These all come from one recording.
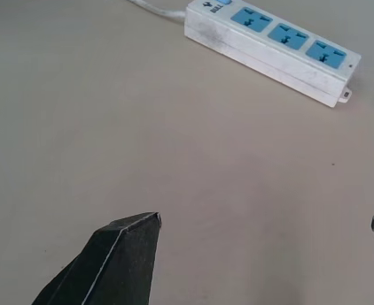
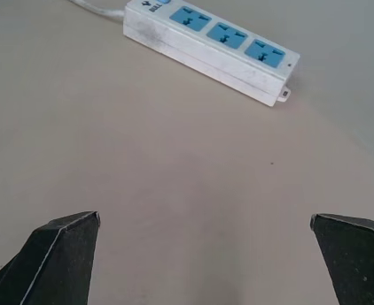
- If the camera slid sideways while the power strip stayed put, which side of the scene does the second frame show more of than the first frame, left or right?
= right
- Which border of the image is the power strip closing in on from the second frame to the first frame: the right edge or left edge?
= right edge
